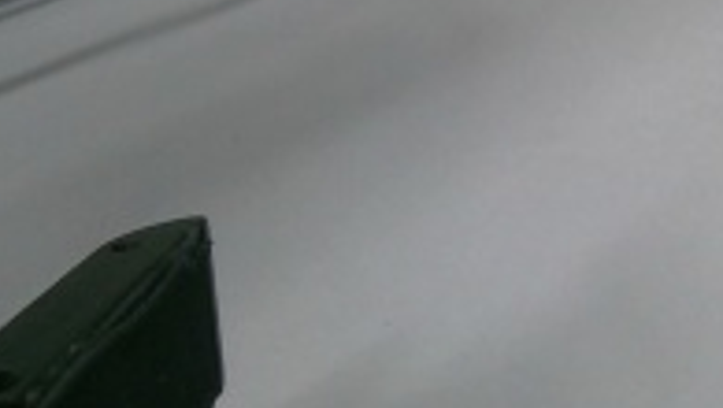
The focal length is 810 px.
Please give distance of the surface at x=105, y=213 from the surface at x=109, y=357. Measure in centimeters. Digits only.

8.6

Seen from the camera, which is farther off, the surface at x=109, y=357 or the surface at x=190, y=165?

surface at x=190, y=165

Looking at this photo, what's the depth of the surface at x=665, y=387 (centimeters)? Digits only.

13.0

what is distance between the surface at x=350, y=287 and the surface at x=632, y=179
Measure in centimeters. Digits only.

6.0

Depth estimate for the surface at x=350, y=287, please. Measure in centimeters. Digits only.

14.3

I need the actual distance from the surface at x=190, y=165 to the surface at x=665, y=387, not the on-screen one. Measure in centimeters. Digits only.

9.6

